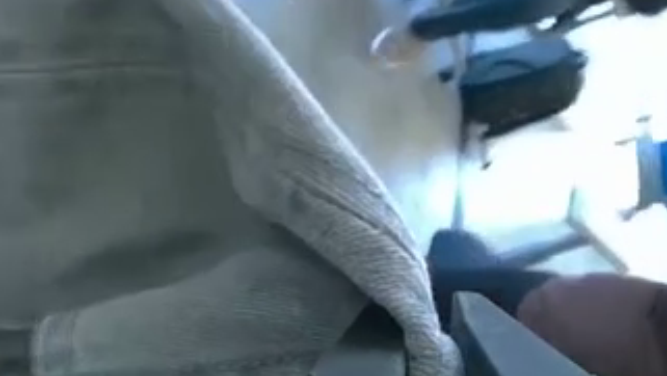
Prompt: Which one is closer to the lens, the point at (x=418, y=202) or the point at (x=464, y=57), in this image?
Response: The point at (x=418, y=202)

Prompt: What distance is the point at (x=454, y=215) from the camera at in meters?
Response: 2.57 meters

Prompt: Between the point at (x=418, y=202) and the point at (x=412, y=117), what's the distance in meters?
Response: 0.31 meters

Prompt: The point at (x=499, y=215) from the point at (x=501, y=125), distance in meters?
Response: 0.38 meters

